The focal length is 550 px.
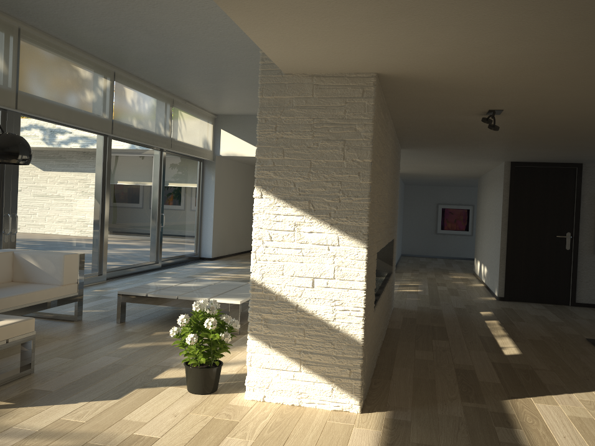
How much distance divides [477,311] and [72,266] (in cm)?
467

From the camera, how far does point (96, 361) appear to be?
399 cm

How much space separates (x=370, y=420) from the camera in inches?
122

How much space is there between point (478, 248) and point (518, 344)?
5668mm

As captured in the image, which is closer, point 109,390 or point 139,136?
point 109,390

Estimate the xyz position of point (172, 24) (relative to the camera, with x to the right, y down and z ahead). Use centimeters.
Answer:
(-133, -210, 581)

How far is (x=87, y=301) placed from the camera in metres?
6.27

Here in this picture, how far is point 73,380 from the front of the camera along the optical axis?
11.6 feet

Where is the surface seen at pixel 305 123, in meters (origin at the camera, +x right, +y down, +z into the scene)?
(0.05, -0.58, 3.22)

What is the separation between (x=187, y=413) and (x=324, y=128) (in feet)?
5.85

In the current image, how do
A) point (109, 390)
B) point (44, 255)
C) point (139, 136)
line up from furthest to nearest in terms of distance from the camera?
point (139, 136)
point (44, 255)
point (109, 390)

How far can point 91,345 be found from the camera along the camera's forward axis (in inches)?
173

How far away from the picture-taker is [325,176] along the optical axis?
320cm

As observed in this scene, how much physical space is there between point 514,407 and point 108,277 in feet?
20.4

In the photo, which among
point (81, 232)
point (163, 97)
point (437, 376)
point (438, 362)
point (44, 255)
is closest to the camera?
point (437, 376)

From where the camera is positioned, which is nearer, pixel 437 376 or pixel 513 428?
pixel 513 428

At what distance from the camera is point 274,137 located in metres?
3.27

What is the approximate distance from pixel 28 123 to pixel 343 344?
15.9 feet

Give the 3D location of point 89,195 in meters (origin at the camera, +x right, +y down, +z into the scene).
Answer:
(-2.80, -0.37, 7.43)

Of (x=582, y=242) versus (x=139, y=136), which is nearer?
(x=582, y=242)

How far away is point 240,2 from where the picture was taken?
214 centimetres

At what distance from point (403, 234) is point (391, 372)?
37.2 feet

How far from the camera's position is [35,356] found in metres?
4.03
